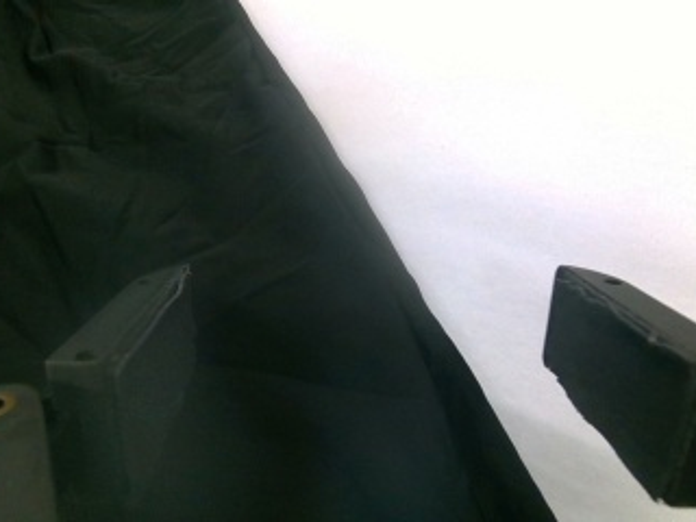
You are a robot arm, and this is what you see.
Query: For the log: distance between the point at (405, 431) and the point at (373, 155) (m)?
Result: 0.113
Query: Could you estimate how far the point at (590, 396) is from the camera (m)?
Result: 0.084
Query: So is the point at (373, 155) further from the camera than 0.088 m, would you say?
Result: Yes
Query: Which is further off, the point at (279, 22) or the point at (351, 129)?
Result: point at (279, 22)
